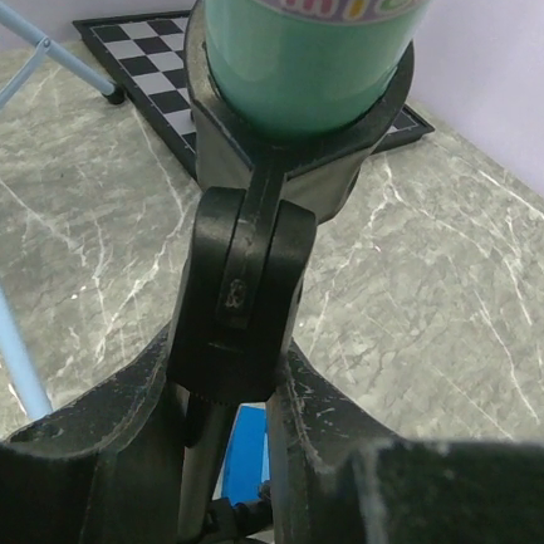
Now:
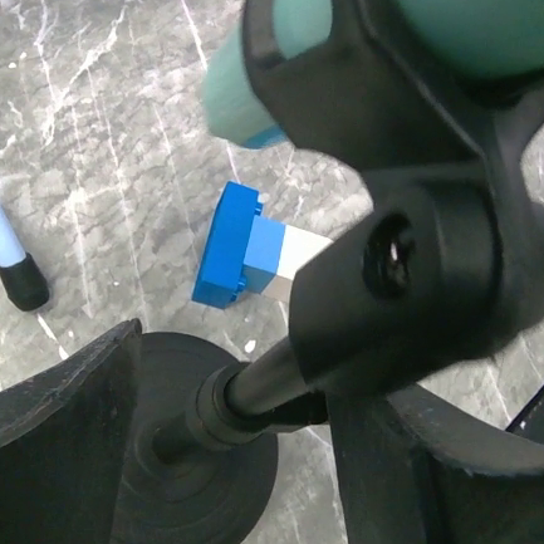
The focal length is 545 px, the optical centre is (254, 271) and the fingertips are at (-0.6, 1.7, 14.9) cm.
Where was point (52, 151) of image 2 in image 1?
[102, 368]
